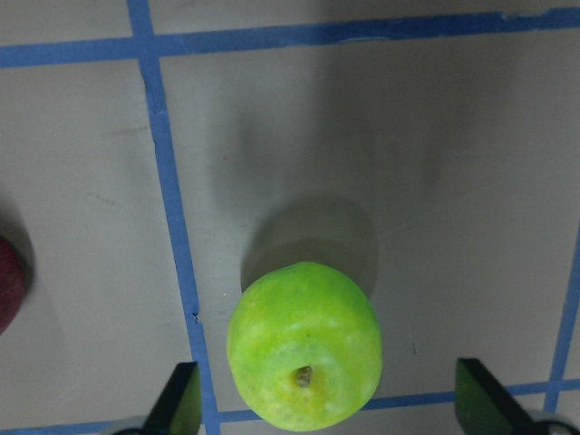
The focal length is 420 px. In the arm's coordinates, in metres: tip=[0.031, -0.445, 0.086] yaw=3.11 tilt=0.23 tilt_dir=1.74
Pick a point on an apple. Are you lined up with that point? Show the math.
Apple: pixel (304, 358)
Spot straight below the gripper: (316, 319)
Offset right in the image ≈ -0.005 m
Offset up in the image ≈ -0.018 m
Image right, in the arm's axes = (cos(yaw), sin(yaw)) = (cos(3.11), sin(3.11)) = (-1.000, 0.032)
Image up, in the arm's axes = (-sin(yaw), cos(yaw)) = (-0.032, -1.000)
Move = offset right × image right + offset up × image up = -0.005 × (-1.000, 0.032) + (-0.018) × (-0.032, -1.000) = (0.006, 0.018) m
Target = tip + move = (0.031, -0.445) + (0.006, 0.018) = (0.037, -0.427) m
Distance to move = √(0.006² + 0.018²) = 0.019 m
Lined up (within 0.02 m)? 0.019 < 0.02, so yes
